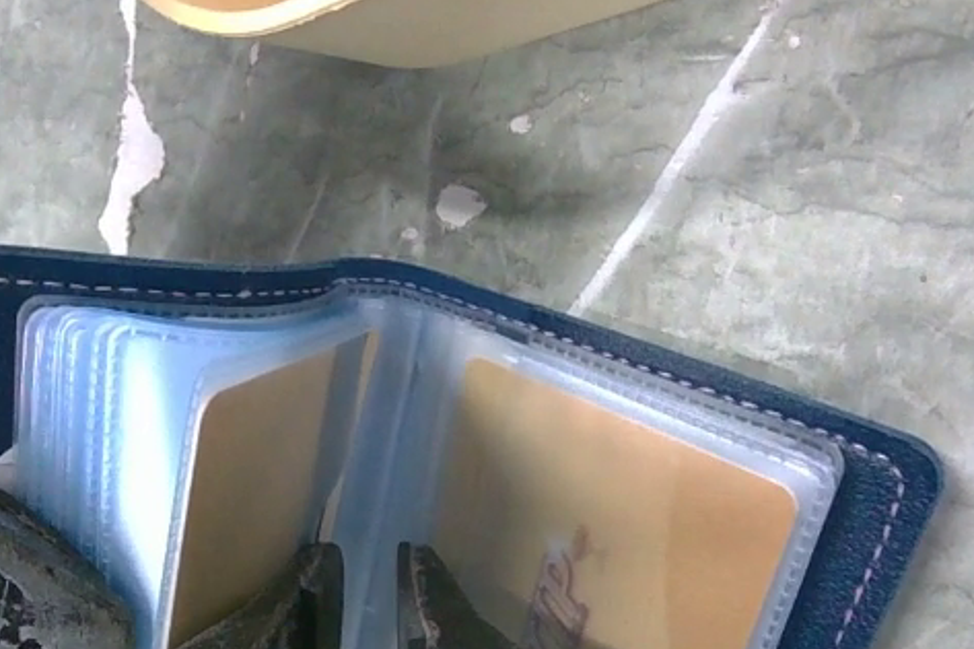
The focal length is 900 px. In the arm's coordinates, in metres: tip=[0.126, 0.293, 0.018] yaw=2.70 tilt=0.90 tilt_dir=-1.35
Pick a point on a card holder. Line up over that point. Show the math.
Card holder: pixel (874, 520)
Spot straight below the gripper: (396, 556)
Error right in the picture ≈ 0.074 m
Error up in the picture ≈ 0.019 m
Picture right, in the arm's axes = (cos(yaw), sin(yaw)) = (cos(2.70), sin(2.70)) = (-0.904, 0.427)
Picture up, in the arm's axes = (-sin(yaw), cos(yaw)) = (-0.427, -0.904)
Move = error right × picture right + error up × picture up = 0.074 × (-0.904, 0.427) + 0.019 × (-0.427, -0.904) = (-0.075, 0.014) m
Target = tip + move = (0.126, 0.293) + (-0.075, 0.014) = (0.051, 0.307) m
Length of the move = √((-0.075)² + 0.014²) = 0.076 m
Lined up before the move (within 0.02 m)? 0.076 ≥ 0.02, so no
